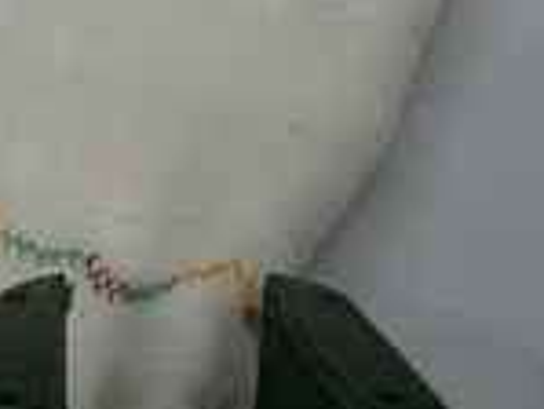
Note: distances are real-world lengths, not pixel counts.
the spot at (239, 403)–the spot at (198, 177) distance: 0.036 m.
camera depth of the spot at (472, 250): 0.141 m.
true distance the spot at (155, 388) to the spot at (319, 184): 0.042 m.
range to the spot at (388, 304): 0.135 m.
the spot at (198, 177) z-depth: 0.128 m.
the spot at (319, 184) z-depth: 0.128 m.
